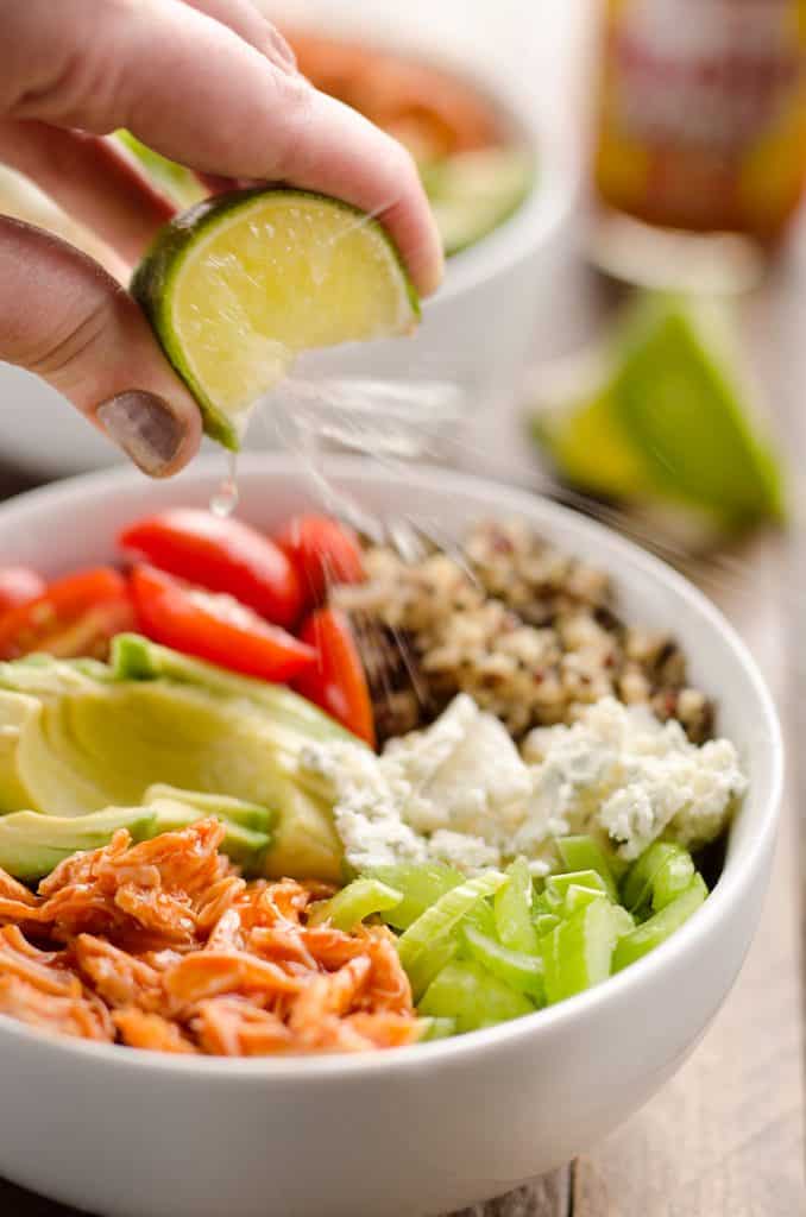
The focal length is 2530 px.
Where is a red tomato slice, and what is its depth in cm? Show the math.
Location: (214, 629)
Opposite edges: (132, 591), (312, 666)
Size in pixels = √((312 − 132)² + (666 − 591)²) = 195 px
True size ≈ 3.5 cm
Distance from the camera = focal length × true size / size in pixels = 2530 × 3.5 / 195 = 45.4 cm
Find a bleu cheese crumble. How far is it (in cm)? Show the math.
Location: (529, 789)
Opposite edges: (335, 800), (744, 777)
Size in pixels = √((744 − 335)² + (800 − 777)²) = 410 px
True size ≈ 6.9 cm
Distance from the camera = focal length × true size / size in pixels = 2530 × 6.9 / 410 = 42.6 cm
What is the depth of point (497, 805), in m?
0.426
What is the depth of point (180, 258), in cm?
39.1
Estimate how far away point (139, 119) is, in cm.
36.6
